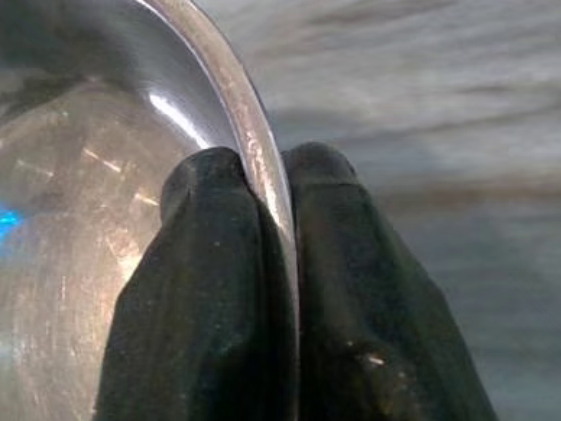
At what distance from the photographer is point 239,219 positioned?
0.070m

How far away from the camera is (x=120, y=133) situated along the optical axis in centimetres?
14.2

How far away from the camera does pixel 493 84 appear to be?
13.2cm

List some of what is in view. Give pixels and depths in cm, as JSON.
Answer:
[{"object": "bowl", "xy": [16, 248], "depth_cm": 15.2}]

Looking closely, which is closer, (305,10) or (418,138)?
(418,138)

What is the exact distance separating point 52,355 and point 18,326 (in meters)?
0.016

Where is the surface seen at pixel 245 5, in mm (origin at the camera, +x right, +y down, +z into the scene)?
(-11, -67, 186)

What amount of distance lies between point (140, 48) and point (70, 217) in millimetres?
49

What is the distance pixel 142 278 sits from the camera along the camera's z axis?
0.221ft

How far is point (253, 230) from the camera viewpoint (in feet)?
0.230

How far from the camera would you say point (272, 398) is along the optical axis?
0.067 metres

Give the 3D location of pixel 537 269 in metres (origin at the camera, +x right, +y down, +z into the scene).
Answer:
(0.044, 0.010, 0.107)

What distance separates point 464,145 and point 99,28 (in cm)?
8.3

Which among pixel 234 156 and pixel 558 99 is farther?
pixel 558 99

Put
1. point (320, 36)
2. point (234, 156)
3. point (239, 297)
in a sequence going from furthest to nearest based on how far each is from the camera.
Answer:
point (320, 36), point (234, 156), point (239, 297)

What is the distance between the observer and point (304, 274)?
69 mm

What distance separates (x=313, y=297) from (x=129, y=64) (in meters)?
0.089

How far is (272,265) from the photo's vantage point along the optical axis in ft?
0.234
